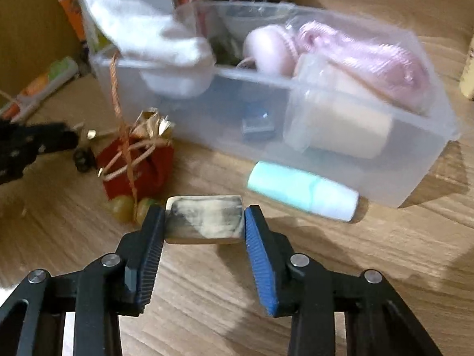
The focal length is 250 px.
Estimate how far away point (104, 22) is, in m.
0.141
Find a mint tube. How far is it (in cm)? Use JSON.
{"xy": [302, 191], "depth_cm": 14.2}
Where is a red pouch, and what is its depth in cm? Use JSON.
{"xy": [138, 161], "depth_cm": 16.3}
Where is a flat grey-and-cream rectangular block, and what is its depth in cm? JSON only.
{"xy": [204, 219], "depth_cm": 11.8}
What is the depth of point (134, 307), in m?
0.062
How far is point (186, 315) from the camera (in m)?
0.112
